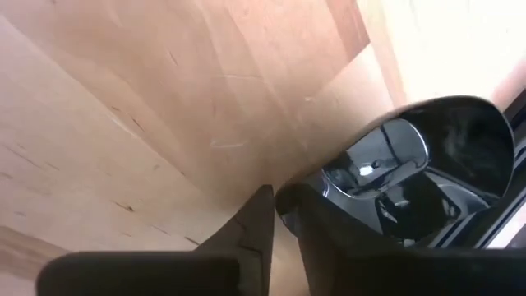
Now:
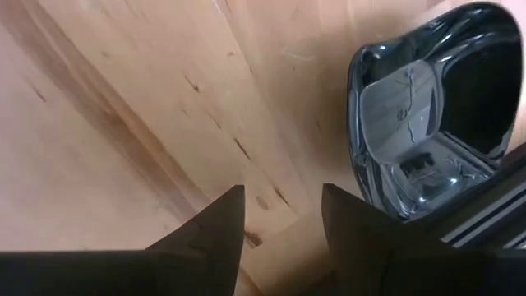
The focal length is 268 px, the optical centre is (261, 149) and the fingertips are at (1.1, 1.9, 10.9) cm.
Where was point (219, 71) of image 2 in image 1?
[150, 186]
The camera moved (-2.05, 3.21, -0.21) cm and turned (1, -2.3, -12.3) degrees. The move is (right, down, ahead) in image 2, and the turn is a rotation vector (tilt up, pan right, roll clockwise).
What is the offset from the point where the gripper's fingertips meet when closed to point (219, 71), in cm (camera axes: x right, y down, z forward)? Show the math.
Match in image 1: (150, 186)
Lens distortion: small
With the camera's turn undone = (150, 186) rotated by (-1, 2.3, 12.3) degrees = (156, 167)
Shift in y = 167 − 71 = 96 px
Pixels from centre = 167 − 149 = 18 px
Depth = (focal length × move down − pixels from centre × move ahead) ÷ shift = (268 × 3.21 − 18 × (-0.21)) ÷ 96 = (860.28 − (-3.78)) ÷ 96 = 864.06 ÷ 96 = 9.0 cm
Right of the camera = (x − centre x) × depth ÷ focal length = (219 − 261) × 9.0 ÷ 268 = -1.4 cm
Down from the camera = (y − centre y) × depth ÷ focal length = (71 − 149) × 9.0 ÷ 268 = -2.6 cm
From the fingertips = (right, down, depth) − fingertips = (-1.4, -2.6, 9.0) − (1.1, 1.9, 10.9) = (-2.5, -4.5, -1.9) cm
Between the fingers? no
